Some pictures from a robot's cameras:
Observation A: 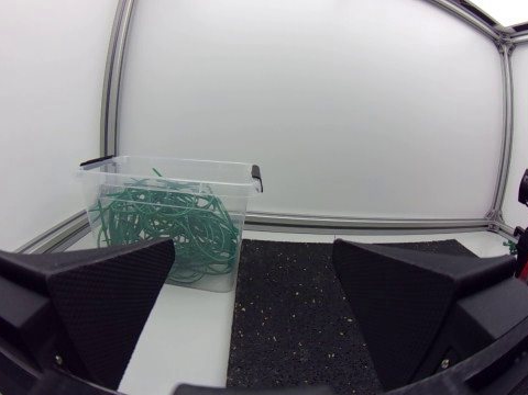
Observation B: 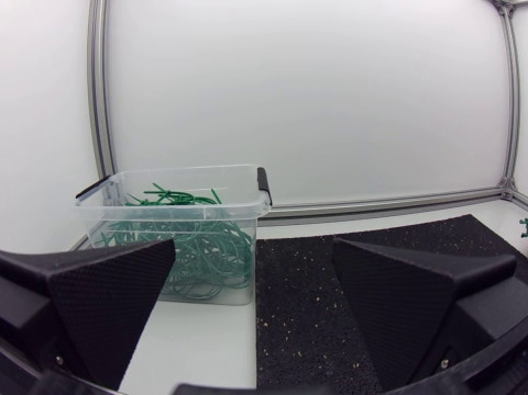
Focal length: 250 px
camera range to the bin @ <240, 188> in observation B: 0.44 metres
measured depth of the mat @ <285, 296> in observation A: 0.35 metres
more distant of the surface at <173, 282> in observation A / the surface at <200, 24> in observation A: the surface at <200, 24> in observation A
